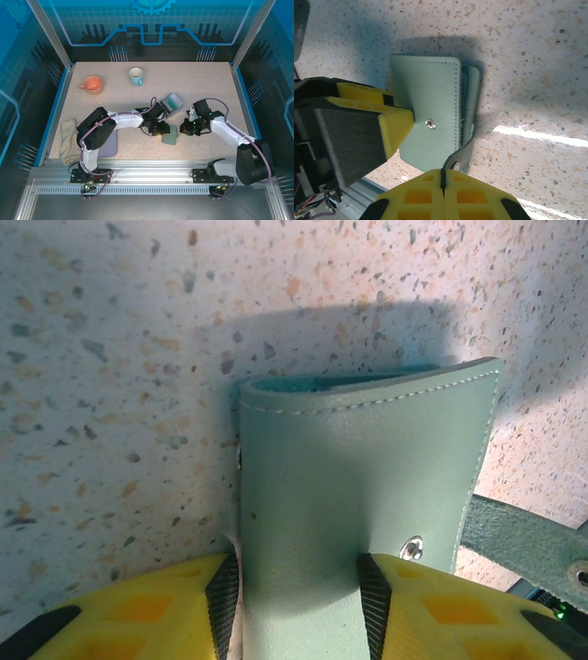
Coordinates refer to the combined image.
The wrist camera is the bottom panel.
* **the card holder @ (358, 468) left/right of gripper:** right
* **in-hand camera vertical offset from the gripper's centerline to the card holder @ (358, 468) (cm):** up by 3
